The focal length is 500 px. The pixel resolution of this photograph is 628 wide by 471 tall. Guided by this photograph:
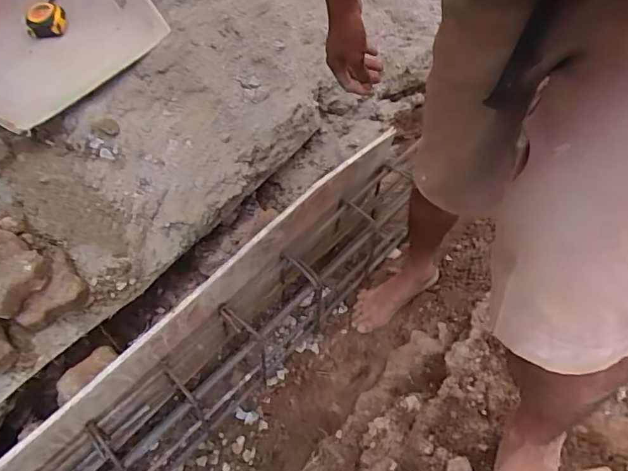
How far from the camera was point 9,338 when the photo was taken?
800mm

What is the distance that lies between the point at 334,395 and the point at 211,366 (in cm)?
27.3

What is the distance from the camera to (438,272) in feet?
4.060

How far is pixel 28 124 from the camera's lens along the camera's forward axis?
3.055 feet

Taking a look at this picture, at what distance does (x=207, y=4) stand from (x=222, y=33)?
0.239 ft

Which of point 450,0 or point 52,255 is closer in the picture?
point 450,0

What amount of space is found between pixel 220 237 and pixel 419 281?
457mm

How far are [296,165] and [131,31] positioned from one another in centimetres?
48.5

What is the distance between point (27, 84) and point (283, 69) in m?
0.539

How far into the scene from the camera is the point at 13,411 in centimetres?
85.1

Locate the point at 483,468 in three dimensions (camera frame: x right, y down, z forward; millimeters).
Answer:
(234, 323, 718)

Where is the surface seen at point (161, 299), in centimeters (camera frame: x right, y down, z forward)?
(-32.4, 13.6, 105.2)

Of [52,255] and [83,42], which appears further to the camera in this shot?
[83,42]

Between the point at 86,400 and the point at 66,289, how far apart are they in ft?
0.601

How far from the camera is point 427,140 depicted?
741 mm

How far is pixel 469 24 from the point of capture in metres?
0.596

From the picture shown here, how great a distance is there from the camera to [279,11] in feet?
3.681

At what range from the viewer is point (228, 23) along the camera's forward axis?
3.586ft

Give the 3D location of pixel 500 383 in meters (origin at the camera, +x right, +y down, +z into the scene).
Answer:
(0.286, 0.227, 0.792)

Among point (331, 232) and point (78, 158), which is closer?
point (78, 158)

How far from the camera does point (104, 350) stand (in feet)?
2.822

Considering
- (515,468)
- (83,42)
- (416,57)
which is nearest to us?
(515,468)

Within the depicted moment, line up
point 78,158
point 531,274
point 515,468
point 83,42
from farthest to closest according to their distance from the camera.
point 83,42 → point 78,158 → point 515,468 → point 531,274
